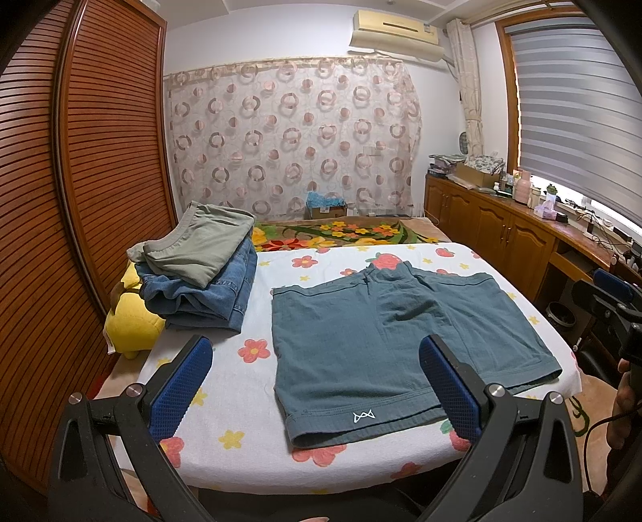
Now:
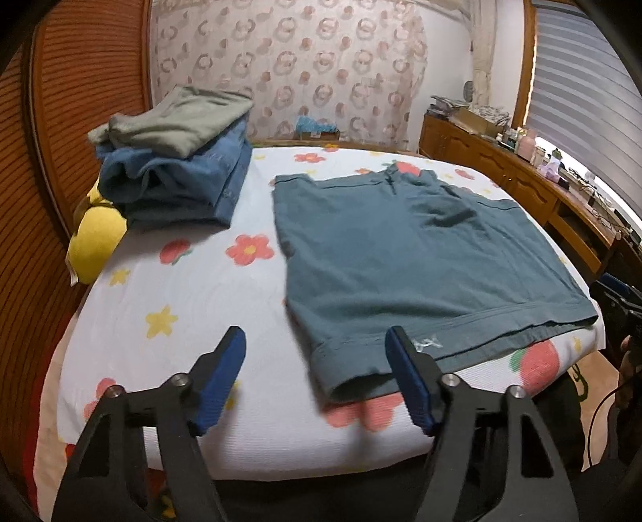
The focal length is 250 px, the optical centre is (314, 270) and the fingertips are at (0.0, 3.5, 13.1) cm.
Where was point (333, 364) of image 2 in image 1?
[293, 426]
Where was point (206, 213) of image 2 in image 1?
[223, 324]
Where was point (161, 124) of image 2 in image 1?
[185, 258]
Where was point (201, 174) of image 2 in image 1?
[217, 299]
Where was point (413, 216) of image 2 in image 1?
[379, 314]
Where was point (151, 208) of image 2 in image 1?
[183, 317]
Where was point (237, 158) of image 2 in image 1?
[243, 277]
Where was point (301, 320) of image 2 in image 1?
[281, 400]
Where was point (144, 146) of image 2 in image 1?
[174, 275]
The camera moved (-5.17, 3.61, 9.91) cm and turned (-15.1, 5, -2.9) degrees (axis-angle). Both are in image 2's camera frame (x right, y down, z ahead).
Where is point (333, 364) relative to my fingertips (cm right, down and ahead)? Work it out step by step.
Same point in image 1: (293, 426)
Lens distortion: too large to triangulate
Depth by eye ≈ 12.9 cm
Right of the camera ≈ 1.0 cm
Down from the camera ≈ 5.1 cm
Offset = (right, down, depth) - fingertips = (1.0, 5.1, 12.9) - (0.0, 3.5, 13.1) = (1.0, 1.6, -0.2) cm
Is that point where the fingertips would close? maybe
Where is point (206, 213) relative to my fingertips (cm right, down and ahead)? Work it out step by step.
Same point in image 1: (223, 324)
Lens distortion: too large to triangulate
Depth by eye ≈ 21.6 cm
Right of the camera ≈ -10.2 cm
Down from the camera ≈ -5.4 cm
Offset = (right, down, depth) - fingertips = (-10.2, -5.4, 21.6) - (0.0, 3.5, 13.1) = (-10.2, -8.9, 8.5) cm
Is that point where the fingertips would close? no
